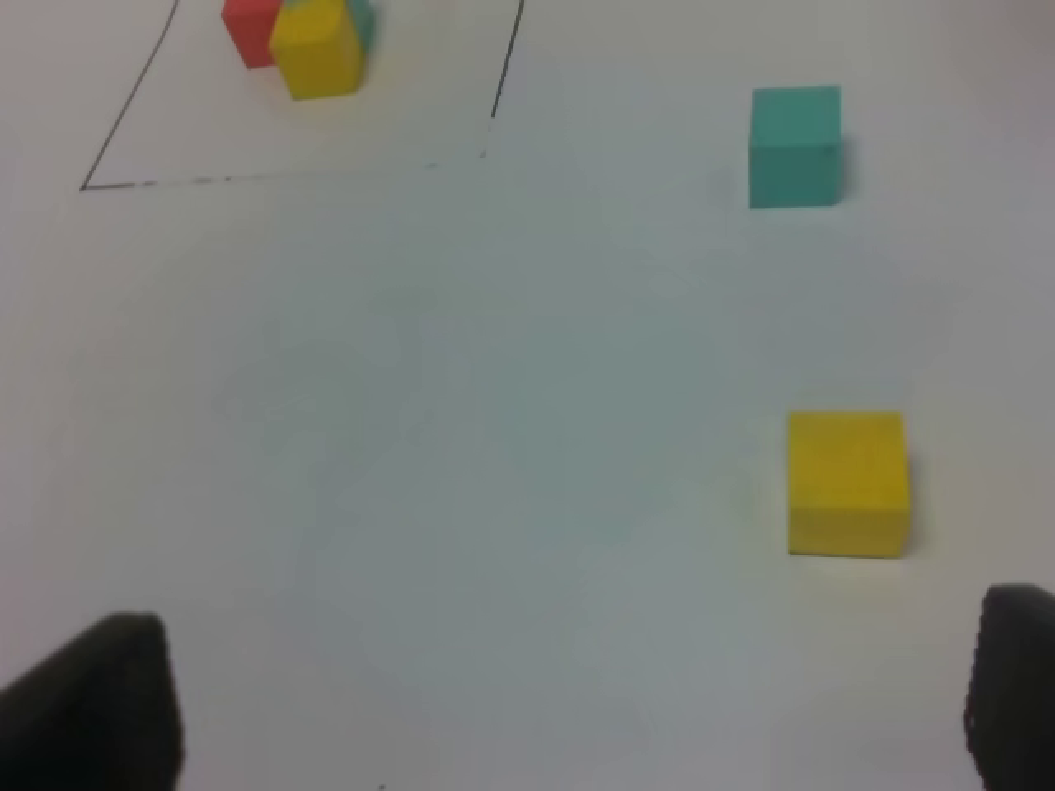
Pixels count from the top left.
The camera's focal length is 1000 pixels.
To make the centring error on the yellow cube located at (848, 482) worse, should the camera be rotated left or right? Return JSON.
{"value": "left"}
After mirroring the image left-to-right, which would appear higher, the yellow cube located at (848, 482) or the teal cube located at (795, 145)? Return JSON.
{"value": "the teal cube"}
